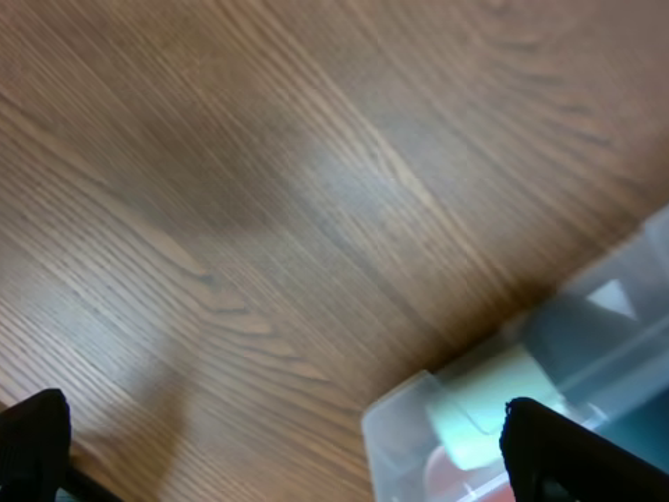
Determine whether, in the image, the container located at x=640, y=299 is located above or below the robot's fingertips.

above

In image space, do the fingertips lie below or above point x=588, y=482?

above

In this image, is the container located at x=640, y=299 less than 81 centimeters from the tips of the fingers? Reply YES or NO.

YES

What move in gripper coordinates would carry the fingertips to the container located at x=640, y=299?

right 28.7 centimeters, down 12.4 centimeters, forward 24.4 centimeters

